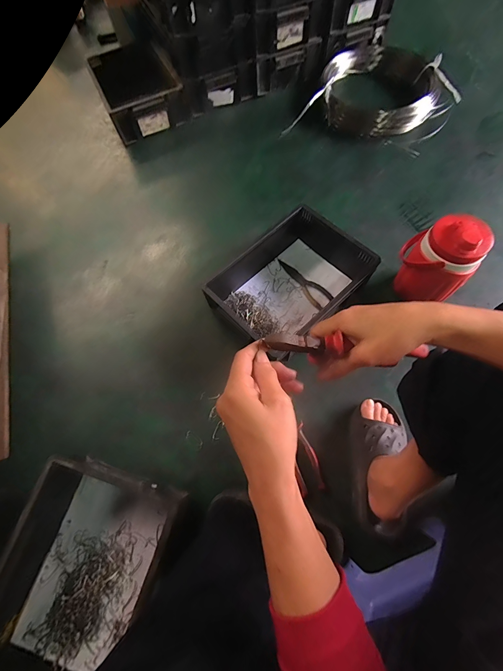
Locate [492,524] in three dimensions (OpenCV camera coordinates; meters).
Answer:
(0.288, 0.226, 0.360)

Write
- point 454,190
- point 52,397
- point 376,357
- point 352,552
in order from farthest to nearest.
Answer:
point 454,190, point 52,397, point 352,552, point 376,357

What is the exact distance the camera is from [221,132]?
110.2 cm

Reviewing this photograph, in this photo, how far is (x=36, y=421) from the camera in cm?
67.7

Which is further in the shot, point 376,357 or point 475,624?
point 475,624

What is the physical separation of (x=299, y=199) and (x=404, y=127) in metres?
0.479

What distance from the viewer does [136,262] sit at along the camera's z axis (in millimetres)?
832

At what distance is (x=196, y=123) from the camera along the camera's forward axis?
3.460ft

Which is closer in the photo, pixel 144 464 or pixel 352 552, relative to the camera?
pixel 352 552

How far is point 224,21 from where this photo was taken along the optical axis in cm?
86.2

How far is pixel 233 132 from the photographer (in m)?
1.113

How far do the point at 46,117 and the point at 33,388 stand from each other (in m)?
1.080

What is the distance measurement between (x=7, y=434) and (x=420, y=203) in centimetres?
118.7

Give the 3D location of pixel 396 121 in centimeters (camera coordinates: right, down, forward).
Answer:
(46.5, -68.5, 96.4)

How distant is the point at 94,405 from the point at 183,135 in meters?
0.951

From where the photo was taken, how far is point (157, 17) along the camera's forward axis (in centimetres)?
93.3

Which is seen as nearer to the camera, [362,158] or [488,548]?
[488,548]

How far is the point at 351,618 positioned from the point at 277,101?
137.0 centimetres

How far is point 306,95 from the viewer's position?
1114 millimetres

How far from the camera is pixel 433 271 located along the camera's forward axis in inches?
23.15

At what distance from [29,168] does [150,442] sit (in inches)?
40.33

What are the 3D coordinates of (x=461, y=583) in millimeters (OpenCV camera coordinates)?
(241, 286, 346)

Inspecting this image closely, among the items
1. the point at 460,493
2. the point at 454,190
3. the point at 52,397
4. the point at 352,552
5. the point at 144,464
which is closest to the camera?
the point at 460,493
